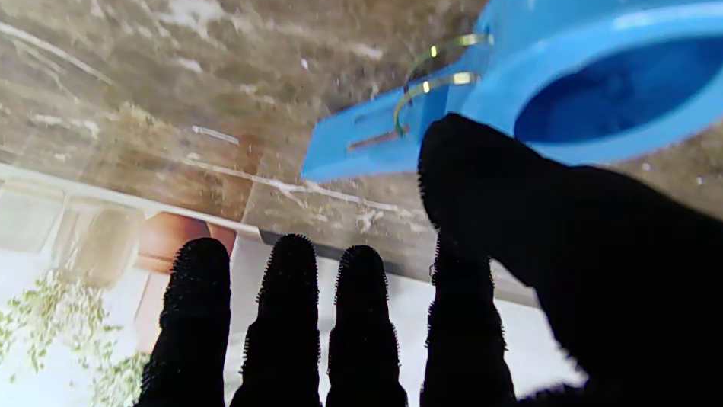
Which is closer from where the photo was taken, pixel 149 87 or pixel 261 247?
pixel 149 87

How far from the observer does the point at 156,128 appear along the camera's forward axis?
0.252 metres

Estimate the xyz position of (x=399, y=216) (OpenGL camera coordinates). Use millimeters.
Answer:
(29, -10, -316)

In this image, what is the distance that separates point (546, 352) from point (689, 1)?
24.78 inches

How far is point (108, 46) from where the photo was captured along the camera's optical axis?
0.574ft

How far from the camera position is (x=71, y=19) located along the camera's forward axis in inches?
6.40

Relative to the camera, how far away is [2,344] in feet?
1.471

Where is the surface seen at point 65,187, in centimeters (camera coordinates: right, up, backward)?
(-34.9, 1.9, -49.1)

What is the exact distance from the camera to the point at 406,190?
260 mm

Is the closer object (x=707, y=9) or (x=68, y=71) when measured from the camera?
(x=707, y=9)

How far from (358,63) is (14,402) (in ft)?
1.757

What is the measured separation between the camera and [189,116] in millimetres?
224

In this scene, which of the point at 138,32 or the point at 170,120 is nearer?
the point at 138,32

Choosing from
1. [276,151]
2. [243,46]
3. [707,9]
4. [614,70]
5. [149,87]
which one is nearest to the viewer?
[707,9]

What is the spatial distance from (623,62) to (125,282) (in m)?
0.533

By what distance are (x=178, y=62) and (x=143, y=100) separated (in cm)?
5.8

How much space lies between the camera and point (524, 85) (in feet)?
0.300

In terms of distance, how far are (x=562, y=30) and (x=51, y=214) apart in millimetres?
570

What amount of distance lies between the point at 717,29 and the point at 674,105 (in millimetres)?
27

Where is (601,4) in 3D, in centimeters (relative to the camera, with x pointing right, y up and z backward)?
(4.3, 3.6, -7.4)

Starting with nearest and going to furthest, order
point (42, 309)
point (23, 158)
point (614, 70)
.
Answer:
point (614, 70) → point (23, 158) → point (42, 309)

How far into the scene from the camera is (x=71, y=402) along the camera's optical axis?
1.484 feet

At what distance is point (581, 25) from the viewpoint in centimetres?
7.5
